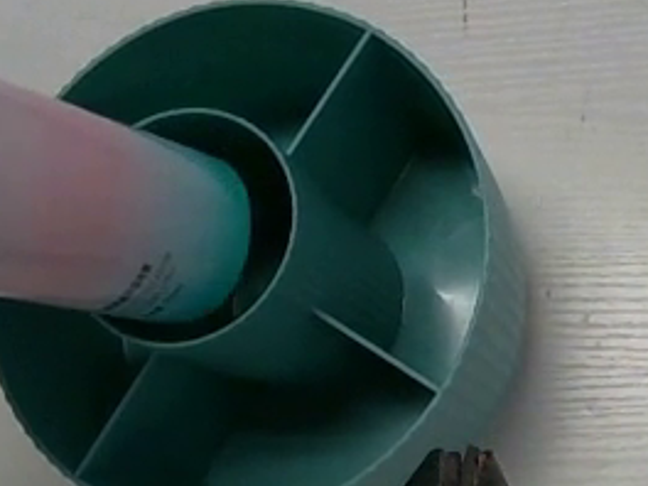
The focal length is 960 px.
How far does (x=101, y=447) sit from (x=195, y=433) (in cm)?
4.0

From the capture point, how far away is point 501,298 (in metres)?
0.277

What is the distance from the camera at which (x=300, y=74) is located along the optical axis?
311 mm

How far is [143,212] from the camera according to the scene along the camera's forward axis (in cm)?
22.5

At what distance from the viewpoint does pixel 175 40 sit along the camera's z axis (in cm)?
30.1

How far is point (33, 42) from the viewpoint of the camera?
438 mm

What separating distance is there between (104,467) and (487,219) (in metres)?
0.125

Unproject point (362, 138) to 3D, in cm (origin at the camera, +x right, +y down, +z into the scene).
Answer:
(1.3, -3.1, 30.4)

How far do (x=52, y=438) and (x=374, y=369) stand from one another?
9.7 cm

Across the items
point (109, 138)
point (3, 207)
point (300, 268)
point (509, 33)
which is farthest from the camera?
point (509, 33)

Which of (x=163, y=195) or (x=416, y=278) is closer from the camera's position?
(x=163, y=195)

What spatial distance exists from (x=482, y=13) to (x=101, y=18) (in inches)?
6.28

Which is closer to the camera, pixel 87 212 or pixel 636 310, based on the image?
pixel 87 212

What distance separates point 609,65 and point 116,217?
20.6 cm

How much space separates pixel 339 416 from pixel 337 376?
0.045 feet

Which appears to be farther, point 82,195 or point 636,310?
point 636,310

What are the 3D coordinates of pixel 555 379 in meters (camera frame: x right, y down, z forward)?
(0.080, 0.047, 0.323)

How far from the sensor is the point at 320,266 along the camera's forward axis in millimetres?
268

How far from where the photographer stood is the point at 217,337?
0.246m

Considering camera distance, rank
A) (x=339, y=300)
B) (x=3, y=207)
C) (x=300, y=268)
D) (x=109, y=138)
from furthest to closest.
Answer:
1. (x=339, y=300)
2. (x=300, y=268)
3. (x=109, y=138)
4. (x=3, y=207)

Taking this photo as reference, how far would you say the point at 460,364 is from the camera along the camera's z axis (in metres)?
0.249

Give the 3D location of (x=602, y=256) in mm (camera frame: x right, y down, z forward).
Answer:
(98, 4, 330)

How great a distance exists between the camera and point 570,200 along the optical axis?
0.340 metres
